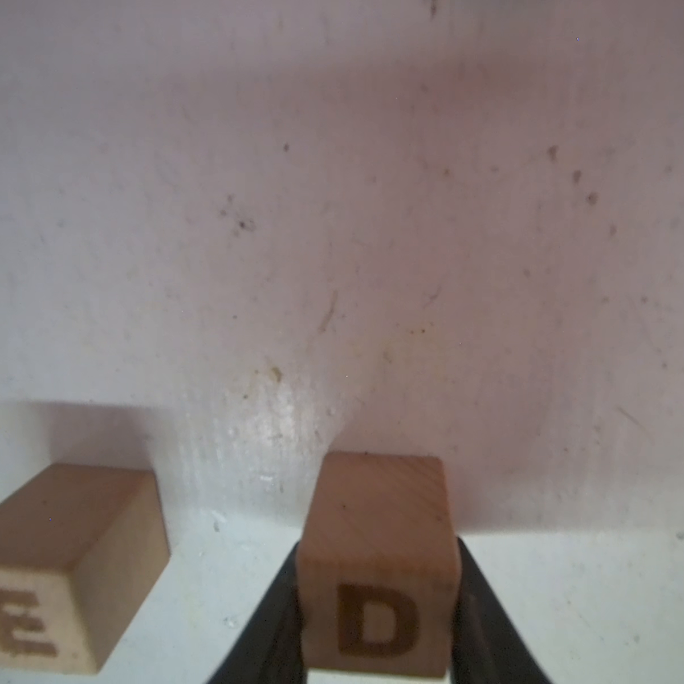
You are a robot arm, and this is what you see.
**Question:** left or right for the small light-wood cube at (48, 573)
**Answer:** left

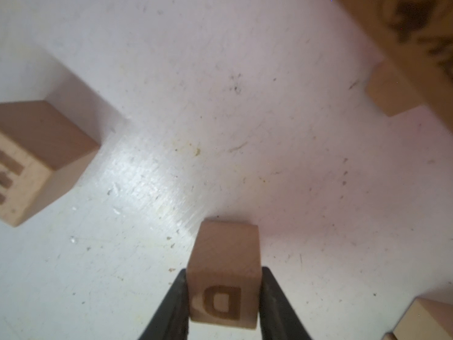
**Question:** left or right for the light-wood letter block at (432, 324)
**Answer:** right

